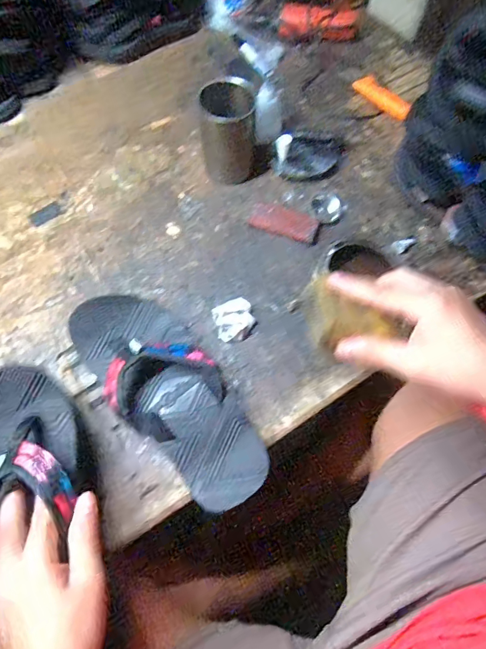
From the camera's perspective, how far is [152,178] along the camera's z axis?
1.969 ft

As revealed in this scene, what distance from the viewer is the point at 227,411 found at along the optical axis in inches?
16.83

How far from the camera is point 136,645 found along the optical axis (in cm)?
42.0

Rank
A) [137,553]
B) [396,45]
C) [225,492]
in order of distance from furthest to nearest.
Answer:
[396,45] → [137,553] → [225,492]

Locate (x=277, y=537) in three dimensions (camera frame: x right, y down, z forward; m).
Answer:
(0.046, 0.283, 0.536)

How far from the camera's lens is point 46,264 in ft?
1.76

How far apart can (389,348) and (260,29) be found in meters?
0.66

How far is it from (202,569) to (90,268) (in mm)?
407

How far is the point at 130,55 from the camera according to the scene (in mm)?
700

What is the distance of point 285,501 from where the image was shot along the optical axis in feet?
1.82

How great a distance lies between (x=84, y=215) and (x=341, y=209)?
36.2 centimetres

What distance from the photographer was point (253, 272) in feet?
1.73

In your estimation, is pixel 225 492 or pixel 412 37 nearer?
pixel 225 492

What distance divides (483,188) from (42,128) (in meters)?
0.64

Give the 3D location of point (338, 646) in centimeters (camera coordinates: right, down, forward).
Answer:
(8.9, 30.0, 37.6)

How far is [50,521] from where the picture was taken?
315 mm

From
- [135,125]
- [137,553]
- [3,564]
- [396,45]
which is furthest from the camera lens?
[396,45]

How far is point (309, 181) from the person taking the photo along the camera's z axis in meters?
0.59

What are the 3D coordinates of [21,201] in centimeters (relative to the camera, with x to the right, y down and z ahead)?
(-31.9, -17.7, 58.1)

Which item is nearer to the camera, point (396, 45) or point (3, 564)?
point (3, 564)

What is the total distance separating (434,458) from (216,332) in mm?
315

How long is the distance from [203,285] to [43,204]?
27.2cm

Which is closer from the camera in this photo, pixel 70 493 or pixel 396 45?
pixel 70 493
